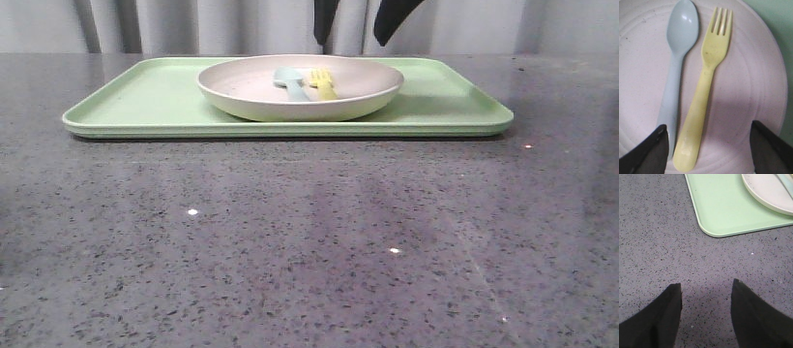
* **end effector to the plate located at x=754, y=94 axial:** 2.7 inches
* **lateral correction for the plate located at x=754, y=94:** 1.6 inches right
